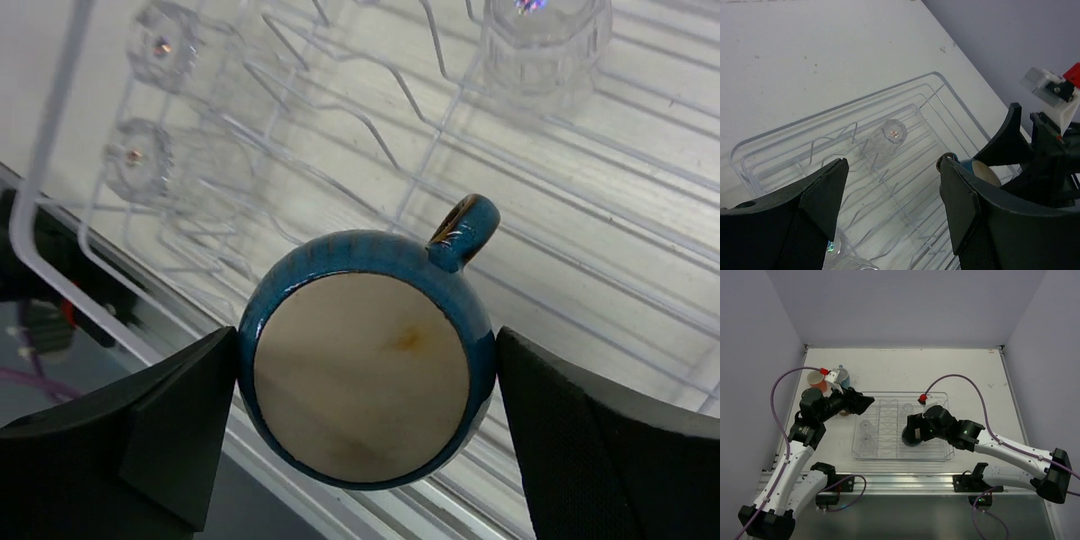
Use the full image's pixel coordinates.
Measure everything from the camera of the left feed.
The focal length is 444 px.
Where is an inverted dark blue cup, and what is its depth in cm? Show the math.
Pixel: (360, 388)
Edges: (365, 490), (369, 231)
Size in pixels = sqrt((369 - 365)**2 + (490 - 231)**2) = 259 px
Actual size ~ 7.4 cm
Distance from the camera = focal length * actual size / size in pixels = 444 * 7.4 / 259 = 12.7 cm
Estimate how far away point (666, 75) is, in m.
0.230
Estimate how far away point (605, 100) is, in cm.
24.1
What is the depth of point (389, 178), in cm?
29.2
